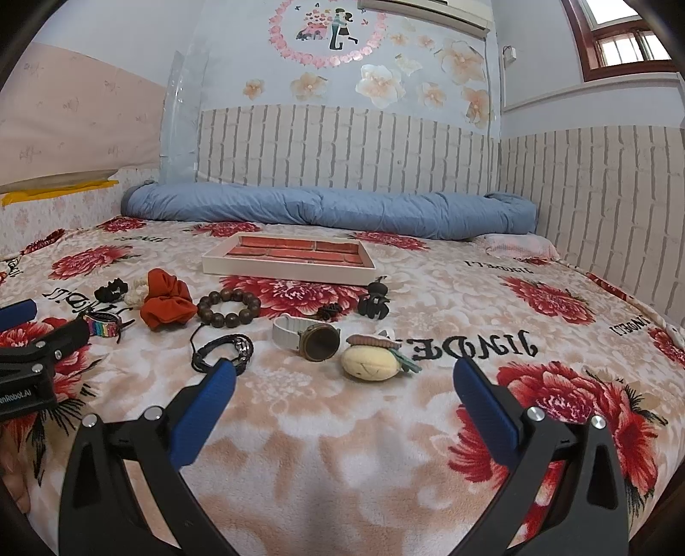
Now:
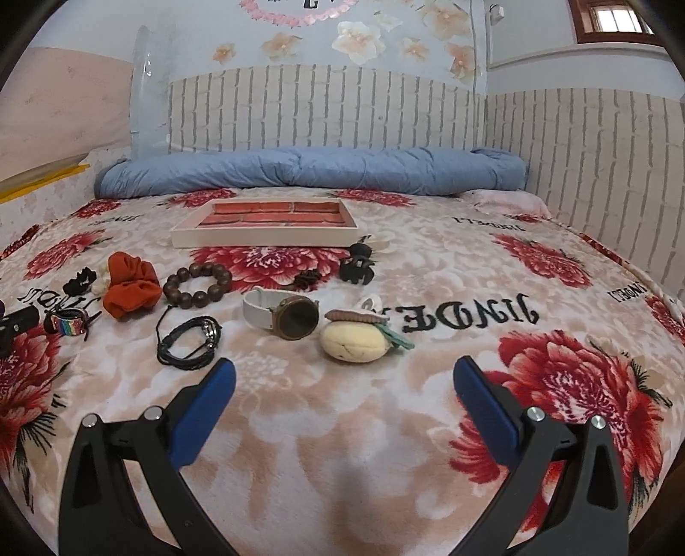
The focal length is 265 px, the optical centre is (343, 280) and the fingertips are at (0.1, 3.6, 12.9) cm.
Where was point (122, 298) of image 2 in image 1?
[160, 310]
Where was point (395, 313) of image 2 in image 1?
[406, 344]
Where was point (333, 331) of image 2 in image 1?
[353, 352]
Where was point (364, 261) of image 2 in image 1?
[380, 298]
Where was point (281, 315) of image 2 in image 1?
[307, 339]
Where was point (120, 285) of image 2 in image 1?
[157, 298]
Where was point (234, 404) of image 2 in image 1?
[264, 407]
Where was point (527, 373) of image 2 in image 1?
[521, 396]
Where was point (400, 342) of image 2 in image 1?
[410, 365]
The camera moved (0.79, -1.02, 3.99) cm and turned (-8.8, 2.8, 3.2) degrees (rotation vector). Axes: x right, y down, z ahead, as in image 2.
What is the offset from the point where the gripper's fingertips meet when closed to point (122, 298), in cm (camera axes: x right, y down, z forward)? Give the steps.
In image 1: (160, 310)
Lens distortion: too large to triangulate
Depth ≈ 20.5 cm
Right of the camera ≈ -23.2 cm
Down from the camera ≈ 1.9 cm
Offset = (right, down, depth) − fingertips = (-23.2, 1.9, 20.5) − (0.1, 3.6, 12.9) = (-23.3, -1.7, 7.6) cm
Between the fingers? no
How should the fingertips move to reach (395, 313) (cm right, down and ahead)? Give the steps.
In image 1: (406, 344)
Lens distortion: too large to triangulate
Depth ≈ 28.4 cm
Right of the camera = (x − centre x) × depth ÷ focal length = (395 − 343) × 28.4 ÷ 265 = 5.6 cm
Down from the camera = (y − centre y) × depth ÷ focal length = (313 − 280) × 28.4 ÷ 265 = 3.5 cm
Offset = (right, down, depth) − fingertips = (5.6, 3.5, 28.4) − (0.1, 3.6, 12.9) = (5.5, -0.1, 15.5) cm
Between the fingers? no
